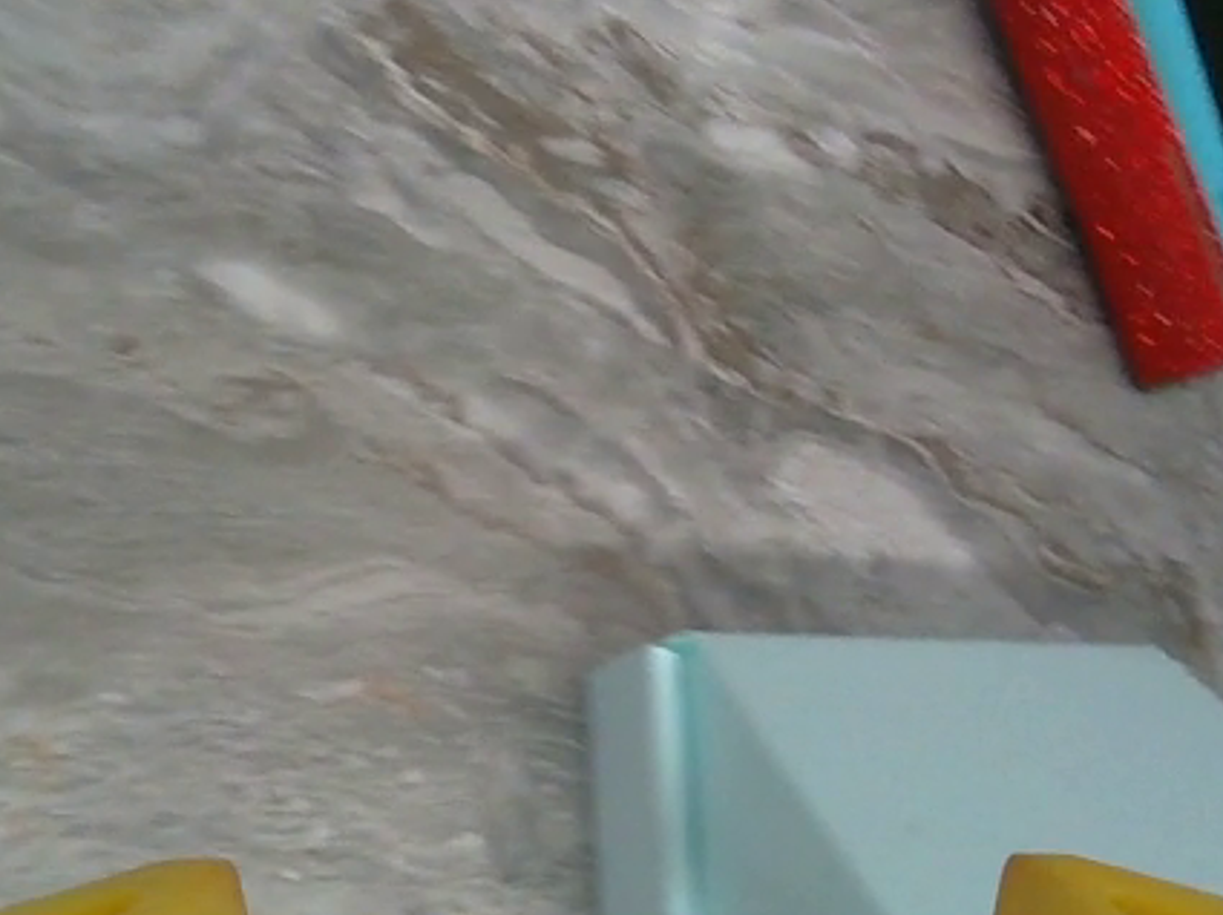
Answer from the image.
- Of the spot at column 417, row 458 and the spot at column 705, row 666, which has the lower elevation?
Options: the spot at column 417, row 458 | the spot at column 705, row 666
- the spot at column 417, row 458
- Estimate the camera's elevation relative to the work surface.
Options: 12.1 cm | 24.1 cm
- 24.1 cm
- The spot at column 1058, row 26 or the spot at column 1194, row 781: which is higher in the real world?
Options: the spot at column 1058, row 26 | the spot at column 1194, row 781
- the spot at column 1194, row 781
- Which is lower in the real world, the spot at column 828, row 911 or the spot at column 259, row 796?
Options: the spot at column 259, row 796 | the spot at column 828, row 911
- the spot at column 259, row 796
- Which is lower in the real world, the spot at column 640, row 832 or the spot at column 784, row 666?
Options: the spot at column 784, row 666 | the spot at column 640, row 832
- the spot at column 640, row 832
